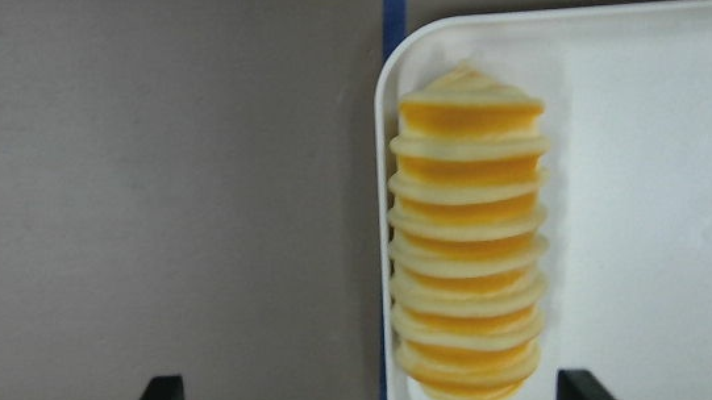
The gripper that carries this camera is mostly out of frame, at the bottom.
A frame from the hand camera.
Q: What would it take, sideways and vertically, for the arm to point at the plate near (636, 79), in millimeters? Roughly is fine. Answer in JSON. Use signs: + is right and down.
A: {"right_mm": 124, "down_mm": -83}
Q: How far does the hand have to reach forward to get level with the plate near (636, 79), in millimeters? Roughly is fine. Answer in JSON.
A: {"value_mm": 115}
